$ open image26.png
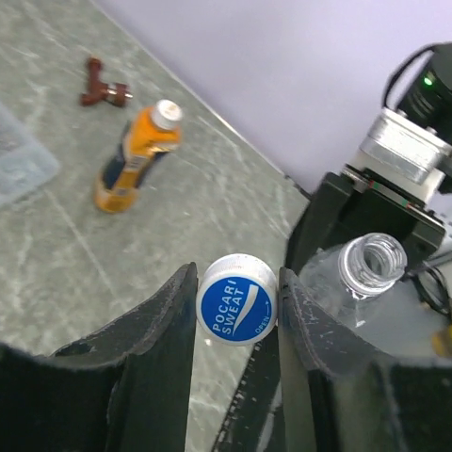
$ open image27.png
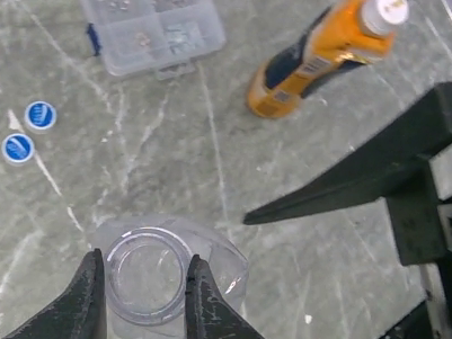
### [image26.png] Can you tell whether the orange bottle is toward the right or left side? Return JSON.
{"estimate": "left"}

